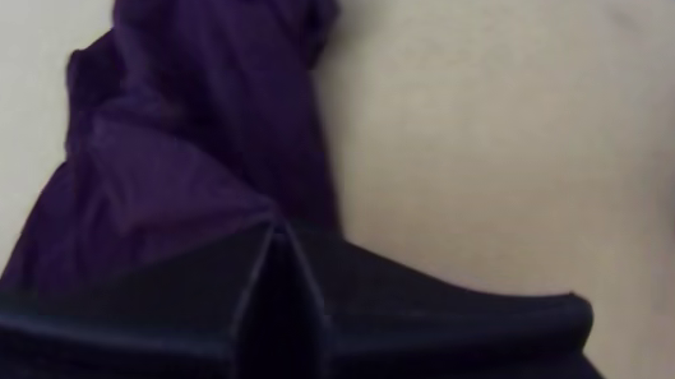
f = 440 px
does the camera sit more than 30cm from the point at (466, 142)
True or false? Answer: False.
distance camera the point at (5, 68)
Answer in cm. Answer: 30.1
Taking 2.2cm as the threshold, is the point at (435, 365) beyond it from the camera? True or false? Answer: True.
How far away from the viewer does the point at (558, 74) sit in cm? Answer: 26.6
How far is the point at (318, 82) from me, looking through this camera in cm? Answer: 27.6
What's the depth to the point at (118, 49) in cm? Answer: 23.7
